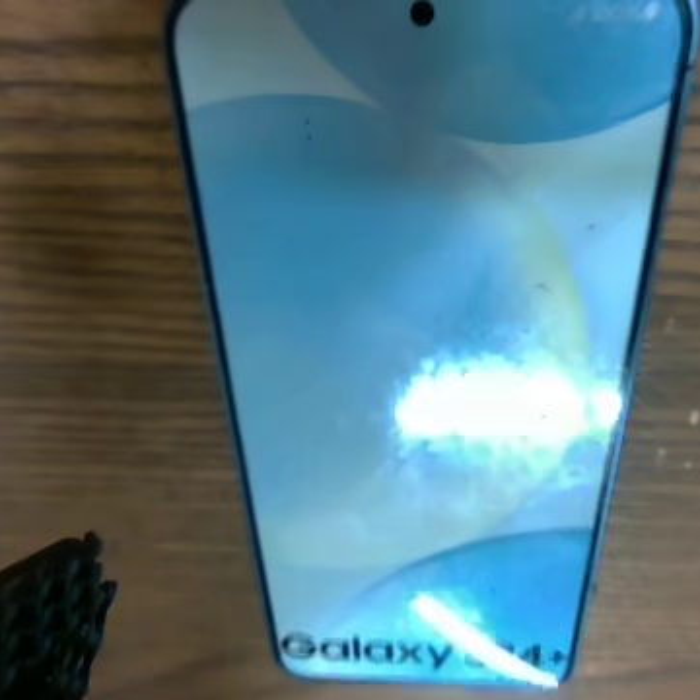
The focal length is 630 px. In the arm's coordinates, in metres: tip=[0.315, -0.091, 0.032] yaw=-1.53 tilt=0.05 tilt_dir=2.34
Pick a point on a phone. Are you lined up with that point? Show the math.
Phone: at (430, 142)
Going straight down, the gripper lands at: (406, 449)
Gap right in the picture ≈ 0.002 m
Gap up in the picture ≈ 0.058 m
Picture right, in the arm's axes = (cos(yaw), sin(yaw)) = (cos(-1.53), sin(-1.53)) = (0.041, -0.999)
Picture up, in the arm's axes = (-sin(yaw), cos(yaw)) = (0.999, 0.041)
Move = gap right × picture right + gap up × picture up = 0.002 × (0.041, -0.999) + 0.058 × (0.999, 0.041) = (0.058, 0.000) m
Goal = tip + move = (0.315, -0.091) + (0.058, 0.000) = (0.373, -0.091) m
Distance to move = √(0.058² + 0.000²) = 0.058 m
Lined up (within 0.02 m)? 0.058 ≥ 0.02, so no
